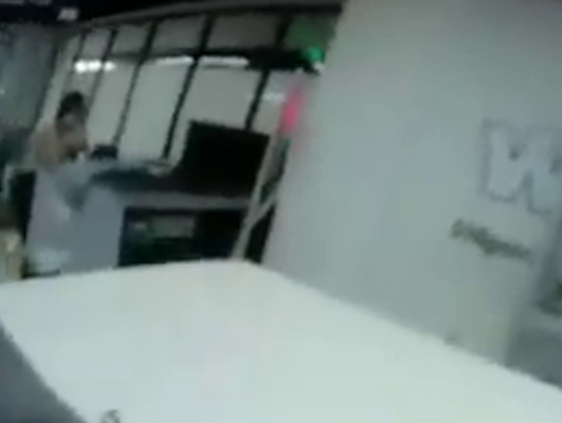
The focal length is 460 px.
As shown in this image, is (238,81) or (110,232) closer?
(110,232)

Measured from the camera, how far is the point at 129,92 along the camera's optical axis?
5.014m

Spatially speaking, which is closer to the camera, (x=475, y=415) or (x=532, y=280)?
(x=475, y=415)

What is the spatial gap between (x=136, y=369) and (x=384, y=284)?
7.733ft

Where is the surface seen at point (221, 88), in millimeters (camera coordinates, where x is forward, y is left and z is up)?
(4323, 622, 1176)

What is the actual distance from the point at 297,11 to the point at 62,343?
12.857 ft

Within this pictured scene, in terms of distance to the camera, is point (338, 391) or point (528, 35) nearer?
point (338, 391)

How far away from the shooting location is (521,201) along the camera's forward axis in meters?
2.355

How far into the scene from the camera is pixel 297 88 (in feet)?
9.792

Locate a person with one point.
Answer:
(55, 140)

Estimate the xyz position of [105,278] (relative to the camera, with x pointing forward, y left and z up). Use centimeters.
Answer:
(87.6, 35.5, -10.8)

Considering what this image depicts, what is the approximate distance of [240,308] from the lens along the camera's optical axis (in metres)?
0.865

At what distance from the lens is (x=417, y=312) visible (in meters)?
2.614

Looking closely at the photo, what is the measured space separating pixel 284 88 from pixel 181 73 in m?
1.320

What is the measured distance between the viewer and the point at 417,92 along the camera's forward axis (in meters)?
2.685

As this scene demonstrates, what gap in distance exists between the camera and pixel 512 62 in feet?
8.070

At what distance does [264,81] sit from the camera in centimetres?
405.8

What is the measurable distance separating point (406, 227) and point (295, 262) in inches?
29.50
